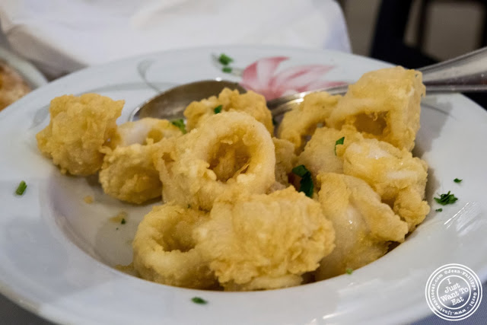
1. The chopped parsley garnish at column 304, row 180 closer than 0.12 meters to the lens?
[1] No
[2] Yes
[1] No
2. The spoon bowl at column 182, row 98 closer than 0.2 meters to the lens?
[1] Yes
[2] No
[2] No
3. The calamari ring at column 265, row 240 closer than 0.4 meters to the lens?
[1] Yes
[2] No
[1] Yes
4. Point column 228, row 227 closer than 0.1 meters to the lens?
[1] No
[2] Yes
[1] No
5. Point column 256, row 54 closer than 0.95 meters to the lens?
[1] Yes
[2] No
[1] Yes
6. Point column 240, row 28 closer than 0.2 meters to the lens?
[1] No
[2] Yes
[1] No
